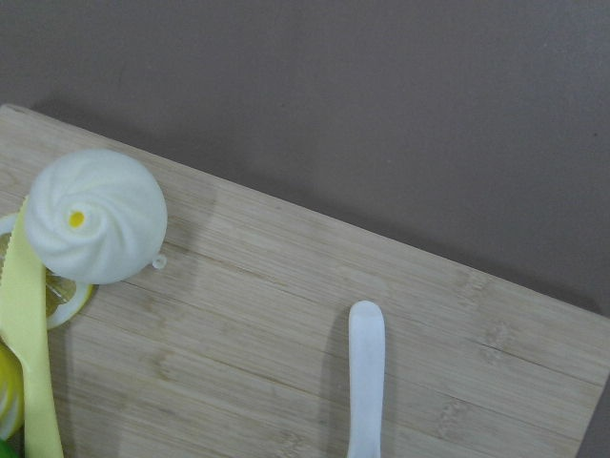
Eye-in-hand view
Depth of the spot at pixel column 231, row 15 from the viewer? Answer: Approximately 8.8 inches
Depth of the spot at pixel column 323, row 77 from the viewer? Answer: Approximately 9.0 inches
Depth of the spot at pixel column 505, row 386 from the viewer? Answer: Approximately 9.0 inches
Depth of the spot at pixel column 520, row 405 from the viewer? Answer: Approximately 9.0 inches
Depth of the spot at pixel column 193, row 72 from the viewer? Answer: Approximately 8.9 inches
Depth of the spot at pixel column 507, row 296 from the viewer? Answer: Approximately 8.9 inches
